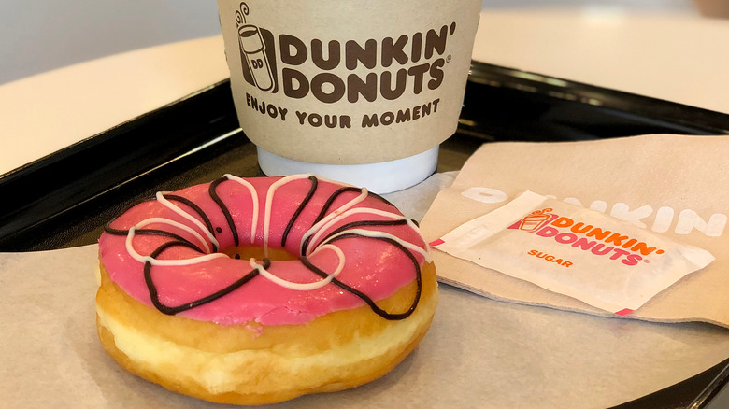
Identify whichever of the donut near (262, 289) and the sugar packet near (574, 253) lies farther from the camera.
sugar packet
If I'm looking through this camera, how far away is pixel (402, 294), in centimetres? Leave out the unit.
25.1
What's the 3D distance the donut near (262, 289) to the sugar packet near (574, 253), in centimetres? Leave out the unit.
10.5
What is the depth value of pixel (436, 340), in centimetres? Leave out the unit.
27.1
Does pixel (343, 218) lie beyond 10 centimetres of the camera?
Yes.
